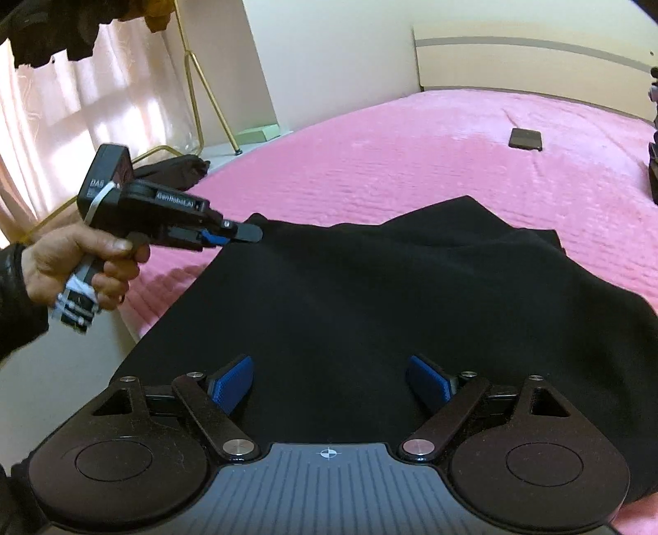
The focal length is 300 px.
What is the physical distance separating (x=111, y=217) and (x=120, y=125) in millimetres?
1321

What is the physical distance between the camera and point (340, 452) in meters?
0.058

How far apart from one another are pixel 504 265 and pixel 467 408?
126 millimetres

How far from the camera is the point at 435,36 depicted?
126.8cm

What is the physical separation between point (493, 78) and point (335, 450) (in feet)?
6.304

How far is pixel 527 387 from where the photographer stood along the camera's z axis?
0.076 metres

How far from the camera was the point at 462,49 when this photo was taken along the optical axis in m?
1.228

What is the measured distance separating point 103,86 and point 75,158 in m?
0.356

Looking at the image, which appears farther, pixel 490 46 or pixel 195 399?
pixel 490 46

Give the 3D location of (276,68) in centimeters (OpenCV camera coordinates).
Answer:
(-17.1, -77.0, 88.2)

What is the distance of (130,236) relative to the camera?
0.228m

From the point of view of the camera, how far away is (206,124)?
1.015 meters

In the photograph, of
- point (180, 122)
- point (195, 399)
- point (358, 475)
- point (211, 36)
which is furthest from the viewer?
point (180, 122)

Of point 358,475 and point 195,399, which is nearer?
point 358,475

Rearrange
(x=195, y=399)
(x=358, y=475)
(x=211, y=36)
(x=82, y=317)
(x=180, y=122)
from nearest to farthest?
(x=358, y=475)
(x=195, y=399)
(x=82, y=317)
(x=211, y=36)
(x=180, y=122)

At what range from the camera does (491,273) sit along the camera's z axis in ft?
0.543

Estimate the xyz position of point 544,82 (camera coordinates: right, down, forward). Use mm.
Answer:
(1175, -1087, 1043)

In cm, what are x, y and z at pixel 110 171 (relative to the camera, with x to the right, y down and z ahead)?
(-19.8, -10.6, 21.7)

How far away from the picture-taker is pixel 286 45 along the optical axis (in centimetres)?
86.3

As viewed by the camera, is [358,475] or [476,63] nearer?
[358,475]

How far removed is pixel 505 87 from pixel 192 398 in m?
1.916

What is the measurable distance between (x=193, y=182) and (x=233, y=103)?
0.493 m

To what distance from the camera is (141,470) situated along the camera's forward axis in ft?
0.145
